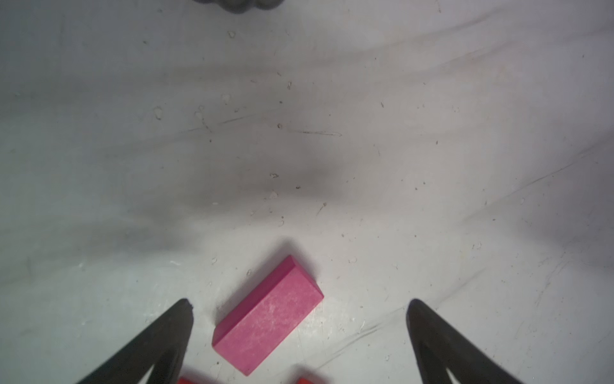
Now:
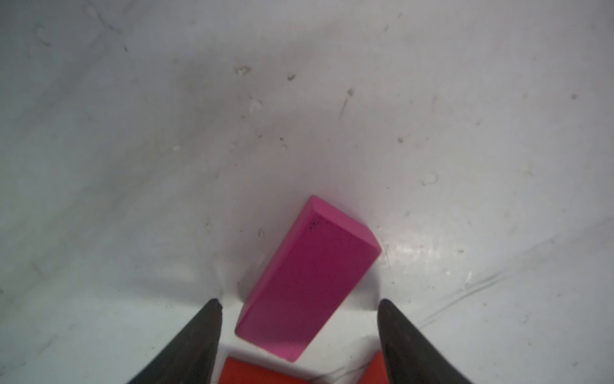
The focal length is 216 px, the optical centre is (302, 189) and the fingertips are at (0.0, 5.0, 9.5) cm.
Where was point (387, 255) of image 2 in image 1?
[322, 303]
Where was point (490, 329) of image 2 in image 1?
[369, 363]
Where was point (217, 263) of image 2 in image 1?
[209, 289]
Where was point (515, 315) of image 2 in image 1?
[383, 354]
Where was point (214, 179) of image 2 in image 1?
[231, 229]
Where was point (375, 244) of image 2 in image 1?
[320, 292]
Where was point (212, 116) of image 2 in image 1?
[246, 192]
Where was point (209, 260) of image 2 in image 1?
[203, 286]
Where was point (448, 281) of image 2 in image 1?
[352, 326]
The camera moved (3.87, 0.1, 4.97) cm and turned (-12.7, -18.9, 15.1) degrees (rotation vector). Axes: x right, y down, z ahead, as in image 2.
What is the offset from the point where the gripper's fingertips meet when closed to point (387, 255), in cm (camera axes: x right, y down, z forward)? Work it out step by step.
Match in image 1: (322, 303)
Lens distortion: small, but non-square pixels can throw off triangulation
Estimated depth ≈ 9.1 cm
Right of the camera ≈ 3.6 cm
Down from the camera ≈ 2.6 cm
Offset = (right, down, depth) - fingertips = (3.6, 2.6, 9.1) - (0.0, 5.0, 9.5) = (3.6, -2.4, -0.4) cm
Between the fingers? no
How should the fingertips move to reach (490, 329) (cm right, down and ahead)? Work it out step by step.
Match in image 1: (369, 363)
Lens distortion: small, but non-square pixels can throw off triangulation
Estimated depth ≈ 10.1 cm
Right of the camera ≈ 8.8 cm
Down from the camera ≈ 6.1 cm
Offset = (right, down, depth) - fingertips = (8.8, 6.1, 10.1) - (0.0, 5.0, 9.5) = (8.8, 1.1, 0.6) cm
Between the fingers? no
